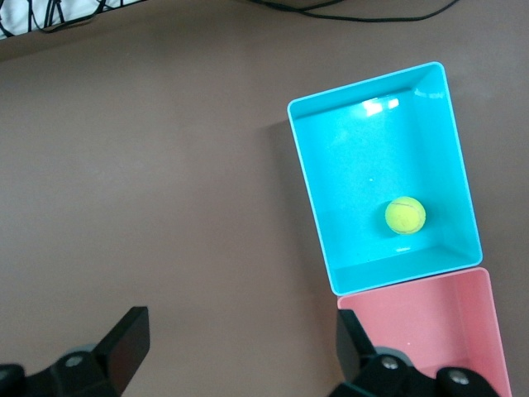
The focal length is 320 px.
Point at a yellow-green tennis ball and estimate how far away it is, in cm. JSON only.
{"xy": [405, 211], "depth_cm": 53.7}
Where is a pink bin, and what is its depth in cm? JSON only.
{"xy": [438, 318], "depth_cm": 59.3}
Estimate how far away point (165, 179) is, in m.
0.604
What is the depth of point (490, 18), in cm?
53.8
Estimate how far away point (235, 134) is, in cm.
58.7
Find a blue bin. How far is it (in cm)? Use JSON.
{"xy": [377, 141], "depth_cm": 57.5}
